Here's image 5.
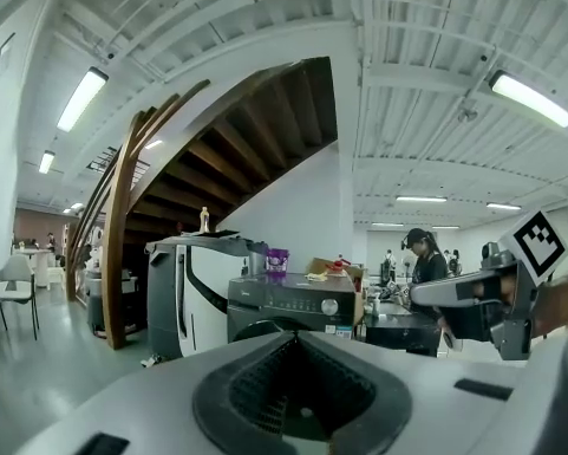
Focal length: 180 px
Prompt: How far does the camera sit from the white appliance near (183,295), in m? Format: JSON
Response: {"answer_m": 0.98}

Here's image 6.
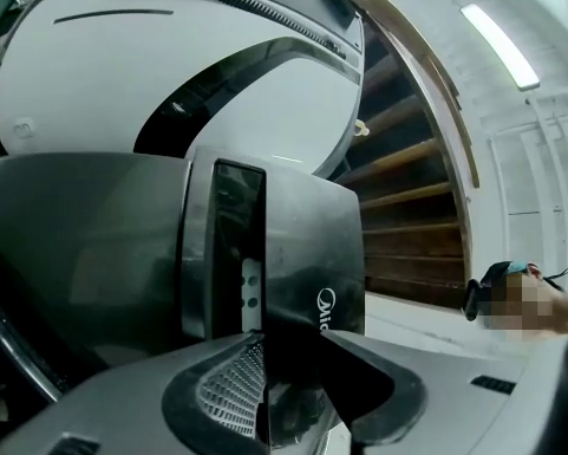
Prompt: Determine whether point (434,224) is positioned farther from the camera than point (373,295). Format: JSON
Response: {"answer": false}

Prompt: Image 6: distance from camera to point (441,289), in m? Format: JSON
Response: {"answer_m": 1.12}

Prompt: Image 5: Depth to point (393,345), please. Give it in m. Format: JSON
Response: {"answer_m": 0.83}

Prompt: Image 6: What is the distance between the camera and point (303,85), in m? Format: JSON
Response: {"answer_m": 0.31}

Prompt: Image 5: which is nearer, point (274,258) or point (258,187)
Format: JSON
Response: {"answer": "point (274,258)"}

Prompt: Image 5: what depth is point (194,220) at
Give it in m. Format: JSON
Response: {"answer_m": 2.20}

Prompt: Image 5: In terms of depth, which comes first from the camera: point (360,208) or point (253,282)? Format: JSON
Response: {"answer": "point (253,282)"}

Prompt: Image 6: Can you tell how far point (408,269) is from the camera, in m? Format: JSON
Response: {"answer_m": 1.38}

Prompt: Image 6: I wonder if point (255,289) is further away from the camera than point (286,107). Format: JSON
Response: {"answer": false}

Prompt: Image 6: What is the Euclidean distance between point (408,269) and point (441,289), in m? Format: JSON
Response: {"answer_m": 0.33}

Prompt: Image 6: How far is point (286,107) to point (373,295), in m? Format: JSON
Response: {"answer_m": 1.91}

